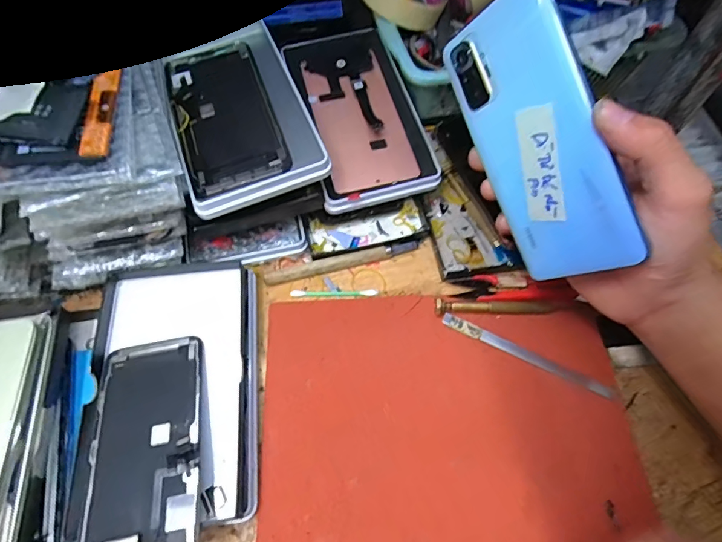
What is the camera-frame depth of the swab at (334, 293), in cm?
35.5
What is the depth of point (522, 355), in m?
0.321
